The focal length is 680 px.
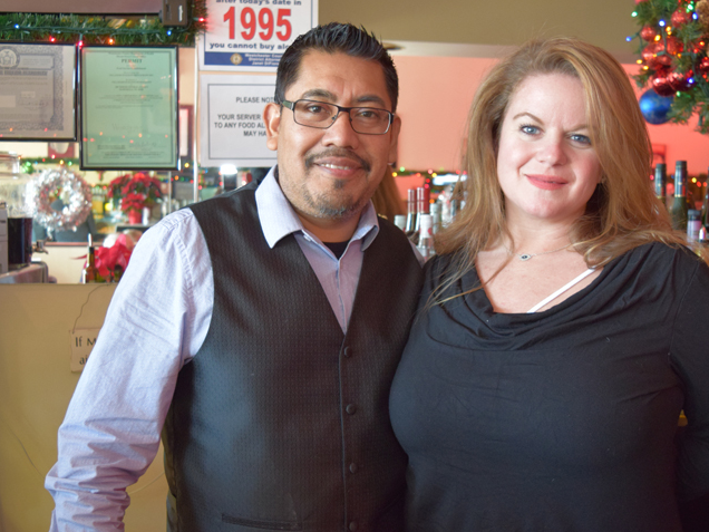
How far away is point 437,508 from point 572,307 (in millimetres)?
401

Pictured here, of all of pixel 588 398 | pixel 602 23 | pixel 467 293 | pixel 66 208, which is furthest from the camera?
pixel 602 23

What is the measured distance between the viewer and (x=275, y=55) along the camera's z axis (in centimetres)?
207

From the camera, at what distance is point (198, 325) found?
1.14 meters

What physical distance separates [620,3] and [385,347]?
14.9ft

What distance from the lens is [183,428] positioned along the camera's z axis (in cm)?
121

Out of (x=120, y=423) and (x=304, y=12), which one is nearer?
(x=120, y=423)

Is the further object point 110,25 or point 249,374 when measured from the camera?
point 110,25

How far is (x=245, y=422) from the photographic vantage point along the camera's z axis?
1.12 m

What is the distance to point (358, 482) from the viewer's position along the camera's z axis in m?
1.15

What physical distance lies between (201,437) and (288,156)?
1.74 ft

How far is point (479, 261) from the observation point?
4.43 ft

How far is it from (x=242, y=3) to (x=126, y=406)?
1.38 metres

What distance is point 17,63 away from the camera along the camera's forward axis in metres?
2.01

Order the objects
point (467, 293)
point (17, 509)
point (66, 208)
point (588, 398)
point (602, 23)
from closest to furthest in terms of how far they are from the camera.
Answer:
point (588, 398) → point (467, 293) → point (17, 509) → point (66, 208) → point (602, 23)

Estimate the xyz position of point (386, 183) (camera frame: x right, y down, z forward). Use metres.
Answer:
(0.13, -0.33, 2.73)

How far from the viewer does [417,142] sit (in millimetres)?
6711

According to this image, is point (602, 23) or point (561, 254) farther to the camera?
point (602, 23)

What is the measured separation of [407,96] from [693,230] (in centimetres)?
534

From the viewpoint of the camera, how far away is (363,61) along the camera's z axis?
1.26 metres

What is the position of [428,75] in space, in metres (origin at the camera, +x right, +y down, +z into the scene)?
(0.74, -1.91, 6.80)

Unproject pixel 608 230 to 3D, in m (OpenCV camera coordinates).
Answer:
(0.46, -0.06, 1.23)

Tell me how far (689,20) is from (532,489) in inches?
82.3
